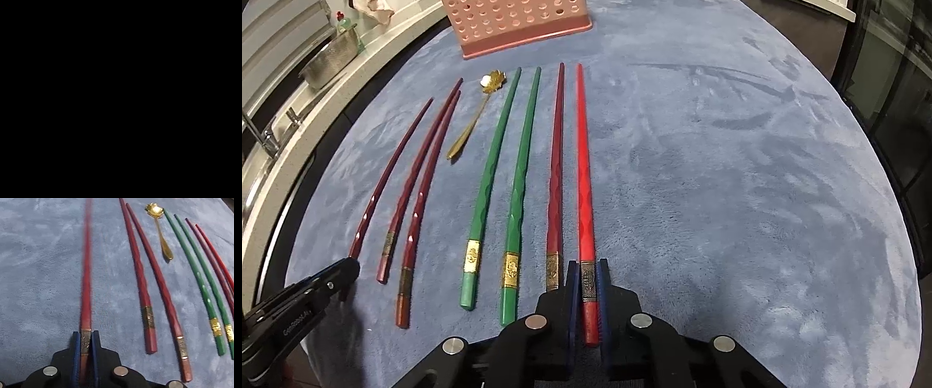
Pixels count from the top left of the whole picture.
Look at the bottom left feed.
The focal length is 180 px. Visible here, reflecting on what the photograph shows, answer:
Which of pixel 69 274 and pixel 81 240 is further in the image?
pixel 81 240

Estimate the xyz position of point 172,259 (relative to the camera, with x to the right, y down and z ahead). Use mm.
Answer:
(68, -40, 206)

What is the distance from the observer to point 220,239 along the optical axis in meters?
0.296

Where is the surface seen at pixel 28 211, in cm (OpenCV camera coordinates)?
(-10.5, -10.2, 18.4)

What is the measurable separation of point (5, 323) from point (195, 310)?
176 mm

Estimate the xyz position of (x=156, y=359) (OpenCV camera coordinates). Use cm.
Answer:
(3.3, 5.3, 13.4)

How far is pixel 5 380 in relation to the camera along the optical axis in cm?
9.2

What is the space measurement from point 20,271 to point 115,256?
0.310 feet

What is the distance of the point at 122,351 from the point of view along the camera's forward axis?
0.130 m

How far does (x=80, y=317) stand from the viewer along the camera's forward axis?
0.134 metres

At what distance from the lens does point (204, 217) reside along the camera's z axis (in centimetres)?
33.0

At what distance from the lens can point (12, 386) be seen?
66 millimetres

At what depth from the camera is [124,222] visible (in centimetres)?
21.8

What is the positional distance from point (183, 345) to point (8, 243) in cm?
19.1

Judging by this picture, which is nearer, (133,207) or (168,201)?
(133,207)

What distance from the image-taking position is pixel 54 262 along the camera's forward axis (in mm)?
153

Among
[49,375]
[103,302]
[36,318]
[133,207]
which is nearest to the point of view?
[49,375]

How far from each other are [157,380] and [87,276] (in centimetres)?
10.6

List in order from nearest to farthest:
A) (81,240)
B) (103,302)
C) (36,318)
(36,318)
(103,302)
(81,240)

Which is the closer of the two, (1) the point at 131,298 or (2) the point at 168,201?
(1) the point at 131,298

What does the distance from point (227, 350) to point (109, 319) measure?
5.34 inches

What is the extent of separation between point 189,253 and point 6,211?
243 mm

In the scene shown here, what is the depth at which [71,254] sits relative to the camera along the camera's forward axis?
16.4 centimetres
